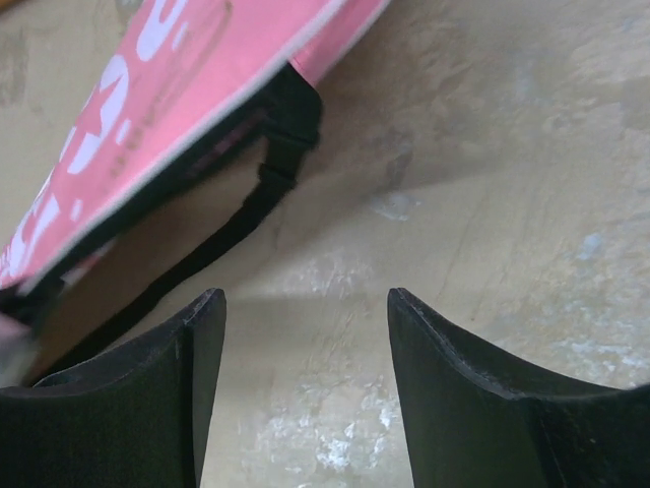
<question>Roughly how far is the point at x=347, y=466 from the point at x=276, y=102 in the actual scene in inches? Reply in plain English.</question>
<answer>Roughly 8.8 in.</answer>
<question>Say the depth of the point at x=104, y=240. (in inches) Reply in plain English.</question>
<answer>Depth: 8.7 in.</answer>
<question>Depth reading at the point at x=430, y=416 in inches? Reply in plain English.</question>
<answer>That's 3.8 in.</answer>
<question>How far is it from the point at x=446, y=93 over to the point at x=430, y=416 in inches? Reply in plain English.</question>
<answer>Approximately 8.7 in.</answer>
<question>Distance of the point at x=164, y=292 from the lens in inches? Reply in plain English.</question>
<answer>The point at x=164, y=292 sits about 13.5 in away.</answer>
